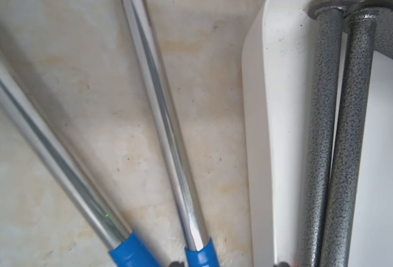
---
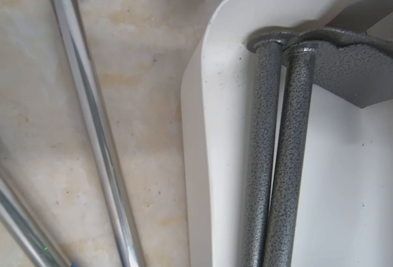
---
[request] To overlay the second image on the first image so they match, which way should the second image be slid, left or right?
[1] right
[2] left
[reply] 1
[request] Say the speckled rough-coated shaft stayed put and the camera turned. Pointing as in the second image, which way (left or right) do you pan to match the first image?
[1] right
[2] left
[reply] 2
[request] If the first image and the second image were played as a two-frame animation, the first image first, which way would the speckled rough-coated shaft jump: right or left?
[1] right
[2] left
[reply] 2
